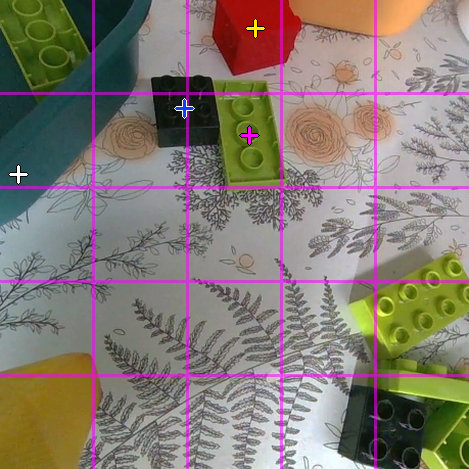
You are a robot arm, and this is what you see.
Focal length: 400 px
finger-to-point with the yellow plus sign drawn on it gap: 0.190 m
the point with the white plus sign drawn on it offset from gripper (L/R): 0.103 m to the left
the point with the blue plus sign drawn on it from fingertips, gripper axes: 0.055 m to the left / 0.036 m up / 0.140 m forward
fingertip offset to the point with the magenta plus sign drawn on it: 0.023 m to the left / 0.020 m up / 0.152 m forward
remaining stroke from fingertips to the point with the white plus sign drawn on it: 0.072 m
